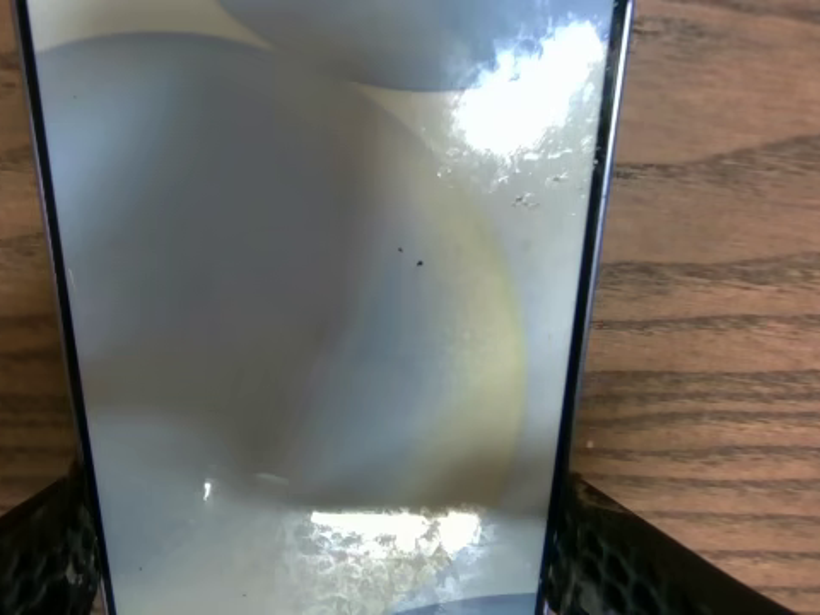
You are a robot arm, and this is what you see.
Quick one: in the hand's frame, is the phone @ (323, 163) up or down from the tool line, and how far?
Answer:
up by 5.7 centimetres
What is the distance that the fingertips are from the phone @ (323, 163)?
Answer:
5.7 centimetres
